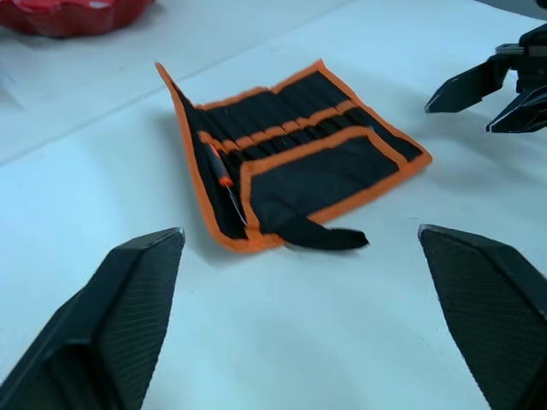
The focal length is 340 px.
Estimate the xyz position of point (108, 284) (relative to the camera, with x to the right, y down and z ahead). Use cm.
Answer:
(-3.2, 1.5, 6.4)

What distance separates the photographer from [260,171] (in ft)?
0.844

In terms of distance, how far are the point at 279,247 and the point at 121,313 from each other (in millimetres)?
173

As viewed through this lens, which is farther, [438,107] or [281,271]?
[438,107]

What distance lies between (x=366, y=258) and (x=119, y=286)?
19.0 cm

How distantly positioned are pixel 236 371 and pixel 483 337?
133 mm

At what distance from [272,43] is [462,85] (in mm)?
254

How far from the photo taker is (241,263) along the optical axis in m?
0.222

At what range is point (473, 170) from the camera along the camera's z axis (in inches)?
11.40

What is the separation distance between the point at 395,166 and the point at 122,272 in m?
0.249

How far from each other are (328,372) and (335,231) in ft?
0.290

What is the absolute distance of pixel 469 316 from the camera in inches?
3.03

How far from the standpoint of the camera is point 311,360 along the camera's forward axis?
0.178 meters

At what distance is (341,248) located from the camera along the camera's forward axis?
0.225m

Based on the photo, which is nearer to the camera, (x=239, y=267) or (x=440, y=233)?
(x=440, y=233)

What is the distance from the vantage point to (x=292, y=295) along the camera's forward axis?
0.207 metres

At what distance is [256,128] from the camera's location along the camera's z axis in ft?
0.979

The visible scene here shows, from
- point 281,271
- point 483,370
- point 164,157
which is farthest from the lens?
point 164,157

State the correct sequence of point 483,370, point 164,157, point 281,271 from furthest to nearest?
point 164,157 > point 281,271 > point 483,370

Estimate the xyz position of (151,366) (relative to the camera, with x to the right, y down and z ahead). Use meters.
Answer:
(-0.027, 0.036, 0.075)

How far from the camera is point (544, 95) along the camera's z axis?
235 millimetres

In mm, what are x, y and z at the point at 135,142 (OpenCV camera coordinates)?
(-124, -56, 301)
